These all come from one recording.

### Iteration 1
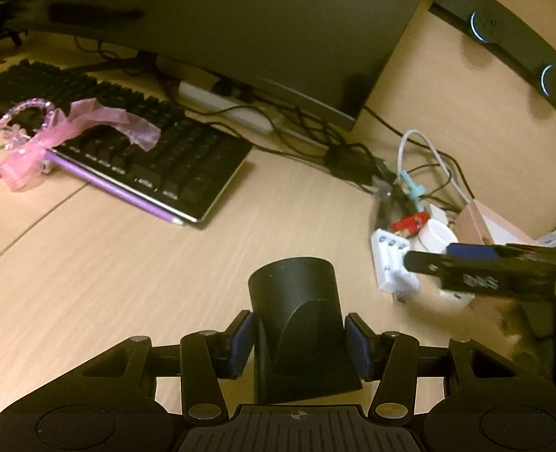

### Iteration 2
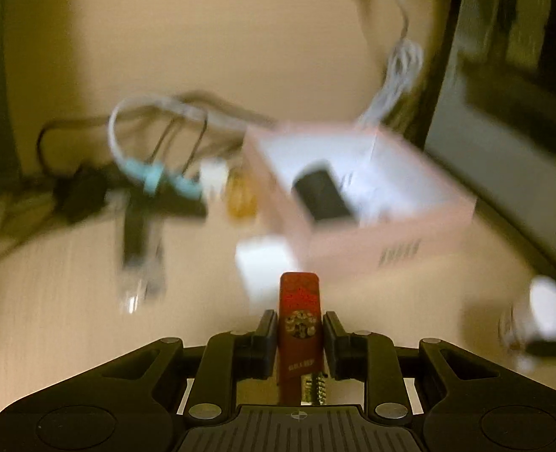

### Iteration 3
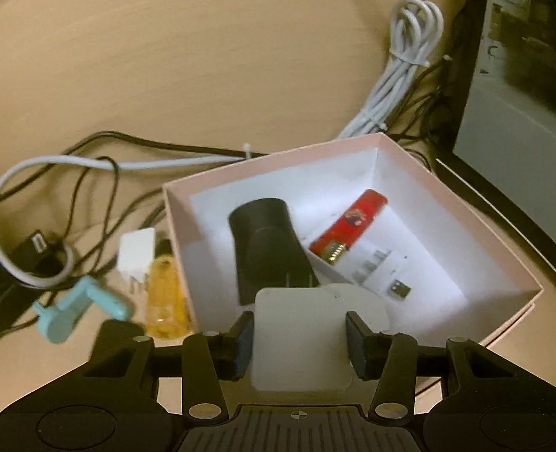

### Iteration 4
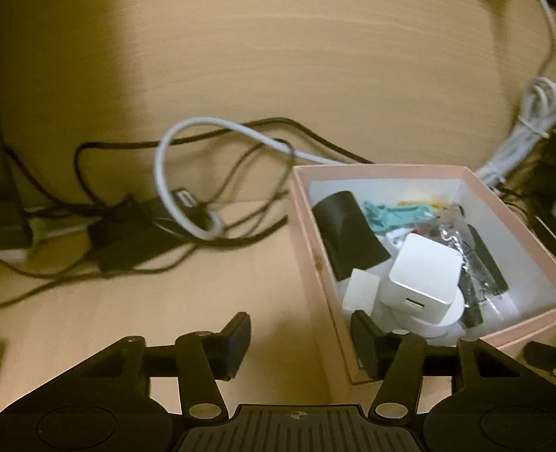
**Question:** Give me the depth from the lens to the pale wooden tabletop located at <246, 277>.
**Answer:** 0.262 m.

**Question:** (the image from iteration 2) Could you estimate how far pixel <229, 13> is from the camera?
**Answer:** 0.320 m.

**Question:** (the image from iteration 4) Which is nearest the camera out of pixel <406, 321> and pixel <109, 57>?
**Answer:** Pixel <406, 321>.

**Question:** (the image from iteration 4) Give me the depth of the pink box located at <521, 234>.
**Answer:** 0.220 m.

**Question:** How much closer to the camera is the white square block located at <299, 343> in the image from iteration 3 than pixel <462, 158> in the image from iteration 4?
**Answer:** 0.216 m.

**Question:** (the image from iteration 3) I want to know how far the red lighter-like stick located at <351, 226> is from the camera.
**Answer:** 0.247 m.

